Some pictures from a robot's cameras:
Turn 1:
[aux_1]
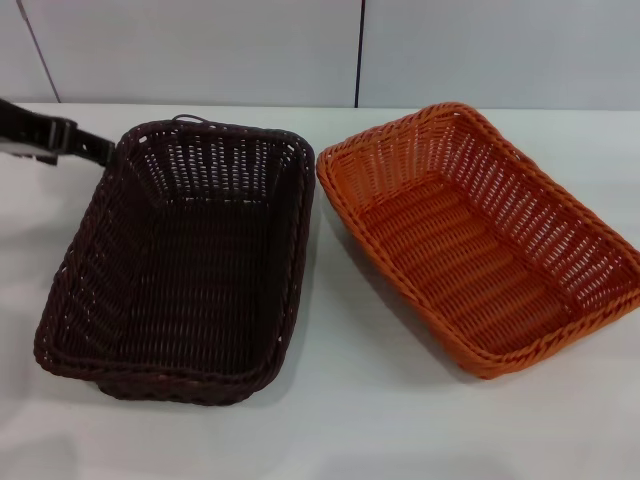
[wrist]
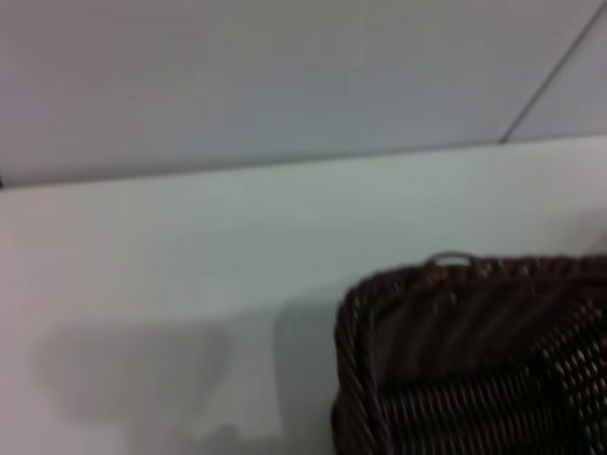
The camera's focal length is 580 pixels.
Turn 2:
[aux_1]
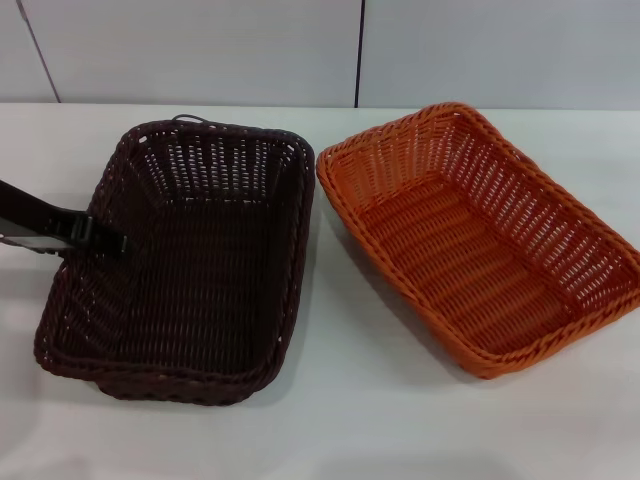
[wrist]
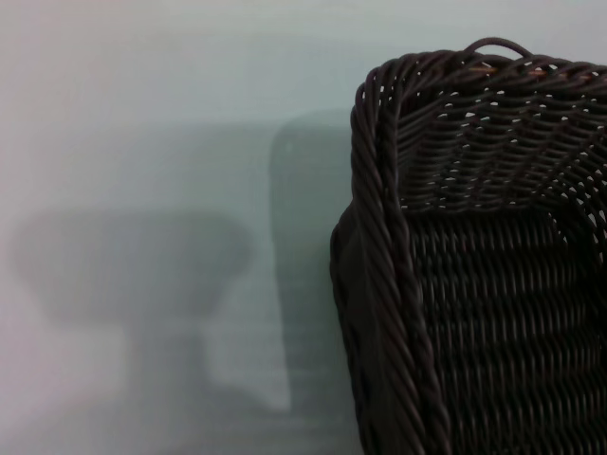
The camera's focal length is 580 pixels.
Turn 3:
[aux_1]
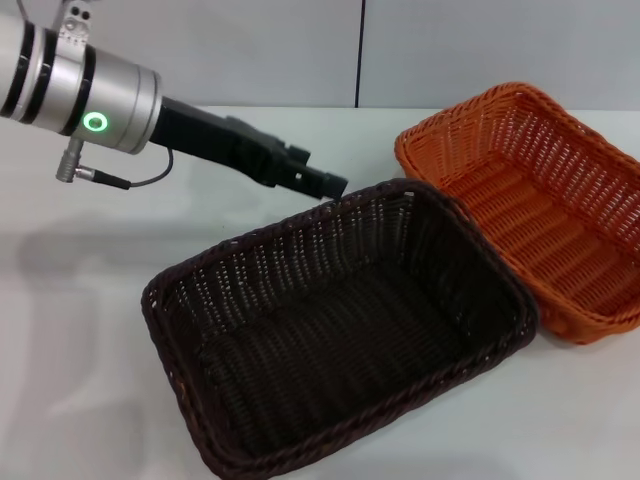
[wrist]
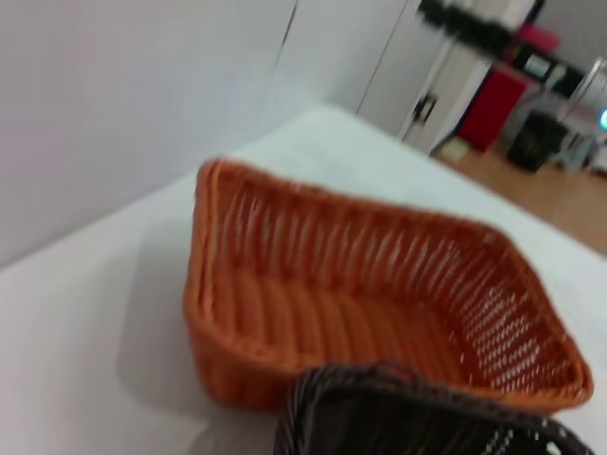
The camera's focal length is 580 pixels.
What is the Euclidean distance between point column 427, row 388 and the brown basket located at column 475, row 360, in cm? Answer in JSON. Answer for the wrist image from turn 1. {"answer_cm": 3.8}
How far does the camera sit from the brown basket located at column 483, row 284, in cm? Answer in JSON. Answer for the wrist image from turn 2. {"answer_cm": 31.2}
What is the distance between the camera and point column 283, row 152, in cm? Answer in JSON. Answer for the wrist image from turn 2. {"answer_cm": 32.1}
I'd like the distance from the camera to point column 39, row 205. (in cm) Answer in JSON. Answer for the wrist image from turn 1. {"answer_cm": 38.3}
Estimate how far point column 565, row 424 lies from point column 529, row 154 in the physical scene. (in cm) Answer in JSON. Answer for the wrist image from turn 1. {"answer_cm": 23.6}
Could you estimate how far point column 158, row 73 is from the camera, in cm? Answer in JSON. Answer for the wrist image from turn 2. {"answer_cm": 31.8}
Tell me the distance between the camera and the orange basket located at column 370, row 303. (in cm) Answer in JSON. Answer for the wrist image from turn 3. {"answer_cm": 52.7}
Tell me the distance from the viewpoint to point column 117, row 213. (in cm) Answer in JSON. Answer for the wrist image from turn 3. {"answer_cm": 50.9}
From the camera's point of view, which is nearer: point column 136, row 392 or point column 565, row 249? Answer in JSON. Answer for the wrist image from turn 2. {"answer": "point column 136, row 392"}
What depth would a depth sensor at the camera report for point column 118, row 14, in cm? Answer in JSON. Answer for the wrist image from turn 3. {"answer_cm": 37.3}
